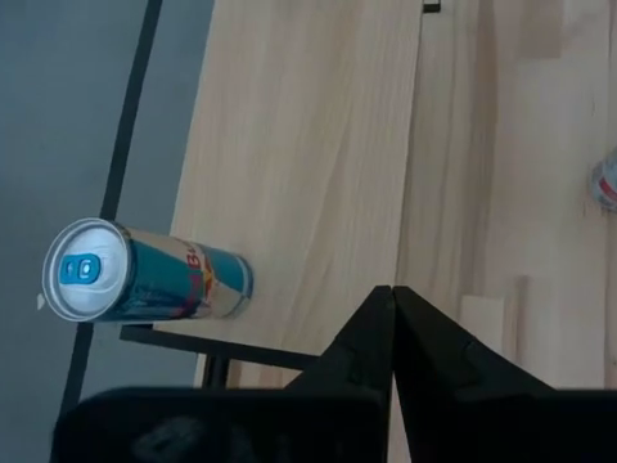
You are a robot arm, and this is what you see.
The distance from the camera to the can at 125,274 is 20 cm.
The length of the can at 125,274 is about 13 cm.
